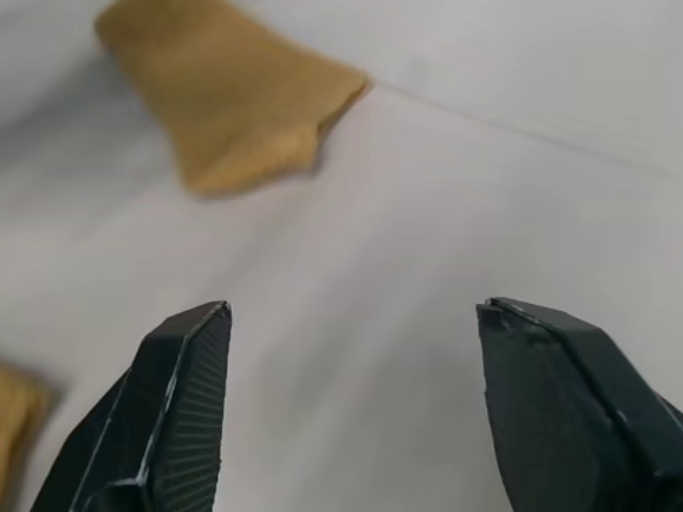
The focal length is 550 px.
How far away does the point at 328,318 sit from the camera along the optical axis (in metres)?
0.17

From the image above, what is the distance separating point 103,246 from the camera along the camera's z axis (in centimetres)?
20.3

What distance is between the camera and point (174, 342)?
0.07m

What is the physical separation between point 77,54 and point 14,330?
18.5cm

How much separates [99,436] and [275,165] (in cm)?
17.3

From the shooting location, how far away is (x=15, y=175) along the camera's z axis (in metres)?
0.23

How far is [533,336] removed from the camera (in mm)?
78

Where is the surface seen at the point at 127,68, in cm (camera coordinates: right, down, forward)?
(-11.2, -9.8, 27.8)

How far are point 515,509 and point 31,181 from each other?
0.23 m

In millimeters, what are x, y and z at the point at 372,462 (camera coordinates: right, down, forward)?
(7, 49, 129)

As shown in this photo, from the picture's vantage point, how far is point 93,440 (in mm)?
60

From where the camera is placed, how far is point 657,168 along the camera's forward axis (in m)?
0.22

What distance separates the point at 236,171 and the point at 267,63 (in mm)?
80

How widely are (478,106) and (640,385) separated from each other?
20.2 centimetres

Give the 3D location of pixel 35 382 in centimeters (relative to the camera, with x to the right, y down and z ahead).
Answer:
(-9.8, 4.0, 16.6)

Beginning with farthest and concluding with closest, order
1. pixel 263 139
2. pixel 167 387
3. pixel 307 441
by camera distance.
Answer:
pixel 263 139, pixel 307 441, pixel 167 387

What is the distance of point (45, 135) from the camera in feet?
0.82

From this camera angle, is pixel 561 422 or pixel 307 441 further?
pixel 307 441

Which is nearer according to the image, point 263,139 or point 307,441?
point 307,441

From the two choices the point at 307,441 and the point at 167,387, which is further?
the point at 307,441

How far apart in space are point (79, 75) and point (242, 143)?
0.398 ft

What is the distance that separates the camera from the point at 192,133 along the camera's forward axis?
0.778ft

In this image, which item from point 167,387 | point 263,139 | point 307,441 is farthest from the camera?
point 263,139
